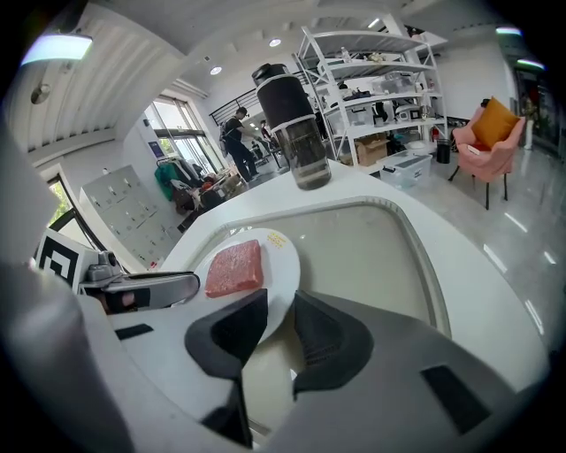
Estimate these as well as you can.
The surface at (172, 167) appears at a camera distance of 222 cm.
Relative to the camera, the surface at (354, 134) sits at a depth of 123 cm.
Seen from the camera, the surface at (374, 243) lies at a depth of 12 cm.
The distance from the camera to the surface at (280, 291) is 11 cm.
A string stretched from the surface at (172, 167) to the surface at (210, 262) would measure 328 cm.
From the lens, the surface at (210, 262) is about 16 cm away.
